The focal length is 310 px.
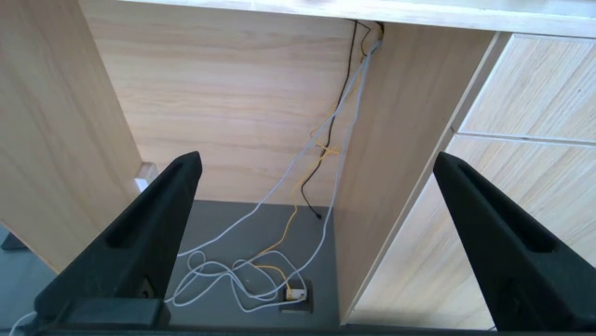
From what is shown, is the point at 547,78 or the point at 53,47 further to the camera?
the point at 53,47

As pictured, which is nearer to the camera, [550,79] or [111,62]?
[550,79]

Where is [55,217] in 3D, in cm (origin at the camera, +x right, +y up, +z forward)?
(-56.2, -8.7, 75.3)

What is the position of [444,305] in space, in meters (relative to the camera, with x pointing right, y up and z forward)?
(0.381, -0.322, 0.816)

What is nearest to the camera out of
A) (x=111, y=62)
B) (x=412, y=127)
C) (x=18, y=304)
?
(x=412, y=127)

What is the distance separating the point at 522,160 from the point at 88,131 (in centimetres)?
95.3

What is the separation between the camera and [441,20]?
0.30 meters

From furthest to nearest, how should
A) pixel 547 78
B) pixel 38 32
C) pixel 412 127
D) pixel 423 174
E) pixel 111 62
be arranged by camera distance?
pixel 111 62
pixel 38 32
pixel 412 127
pixel 423 174
pixel 547 78

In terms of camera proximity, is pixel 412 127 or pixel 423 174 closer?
pixel 423 174

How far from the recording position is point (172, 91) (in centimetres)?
93.7

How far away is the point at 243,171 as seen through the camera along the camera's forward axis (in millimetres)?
1163

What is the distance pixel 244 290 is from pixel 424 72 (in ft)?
2.83

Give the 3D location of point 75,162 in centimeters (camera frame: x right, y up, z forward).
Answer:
(-55.0, 4.2, 80.2)

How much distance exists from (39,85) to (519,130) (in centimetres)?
88.7

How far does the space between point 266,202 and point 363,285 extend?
0.59m

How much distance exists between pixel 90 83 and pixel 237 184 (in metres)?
0.56

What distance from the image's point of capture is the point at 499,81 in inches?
13.83

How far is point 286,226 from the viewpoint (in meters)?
1.22

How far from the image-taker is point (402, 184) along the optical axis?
0.57m

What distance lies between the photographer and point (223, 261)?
1.12 meters

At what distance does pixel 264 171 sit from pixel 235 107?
279 mm

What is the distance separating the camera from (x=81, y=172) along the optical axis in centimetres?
82.4

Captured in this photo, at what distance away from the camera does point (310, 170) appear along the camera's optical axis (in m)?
1.14
